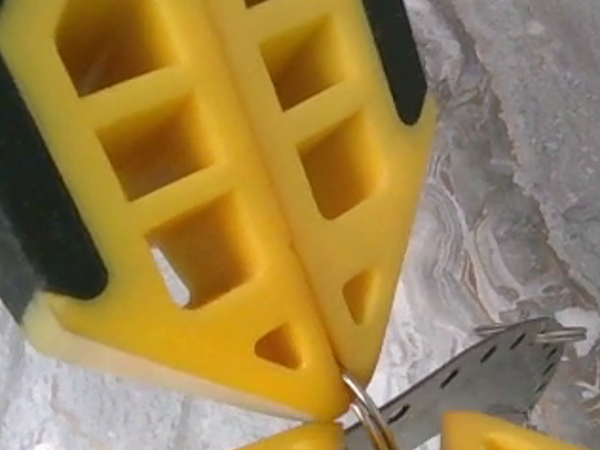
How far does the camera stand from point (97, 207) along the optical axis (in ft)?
0.235

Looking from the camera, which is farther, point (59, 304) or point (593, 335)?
point (593, 335)

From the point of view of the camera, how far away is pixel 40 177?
0.226 ft

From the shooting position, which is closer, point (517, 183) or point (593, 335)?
point (593, 335)

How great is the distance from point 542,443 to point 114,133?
0.056m

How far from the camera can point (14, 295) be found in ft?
0.267

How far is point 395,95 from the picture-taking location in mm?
89

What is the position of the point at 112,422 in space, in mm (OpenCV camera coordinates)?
(-77, 82, 326)

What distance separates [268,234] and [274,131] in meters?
0.011

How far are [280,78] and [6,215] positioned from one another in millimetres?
36

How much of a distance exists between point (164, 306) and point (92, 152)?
0.66 inches

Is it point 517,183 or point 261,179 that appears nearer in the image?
point 261,179

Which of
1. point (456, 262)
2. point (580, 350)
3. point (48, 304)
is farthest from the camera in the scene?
point (456, 262)

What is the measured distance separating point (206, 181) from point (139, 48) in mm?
16

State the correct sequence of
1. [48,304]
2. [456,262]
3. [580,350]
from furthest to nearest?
1. [456,262]
2. [580,350]
3. [48,304]

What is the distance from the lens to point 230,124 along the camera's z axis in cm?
7.7

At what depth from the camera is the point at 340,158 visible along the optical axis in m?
0.092

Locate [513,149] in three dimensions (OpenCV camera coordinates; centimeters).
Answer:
(10.7, -3.8, 36.0)

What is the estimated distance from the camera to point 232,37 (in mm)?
77

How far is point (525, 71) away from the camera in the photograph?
0.384m

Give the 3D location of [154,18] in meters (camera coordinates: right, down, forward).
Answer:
(-0.014, -0.021, 0.074)

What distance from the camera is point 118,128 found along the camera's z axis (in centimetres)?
7.4

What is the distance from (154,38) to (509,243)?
0.926 feet
